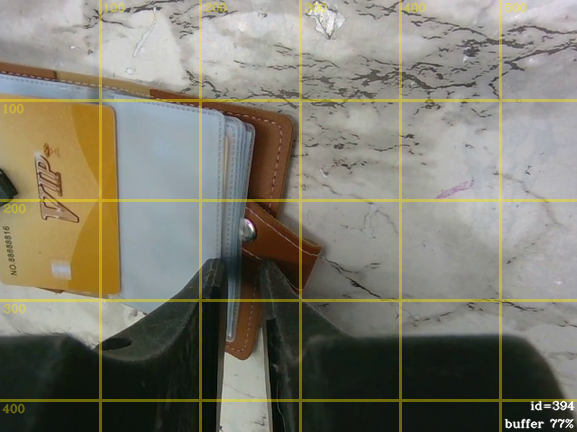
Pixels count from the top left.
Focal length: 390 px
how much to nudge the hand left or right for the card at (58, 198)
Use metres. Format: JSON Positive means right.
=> {"right_m": -0.076}
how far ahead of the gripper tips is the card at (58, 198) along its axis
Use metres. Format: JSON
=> {"value_m": 0.027}
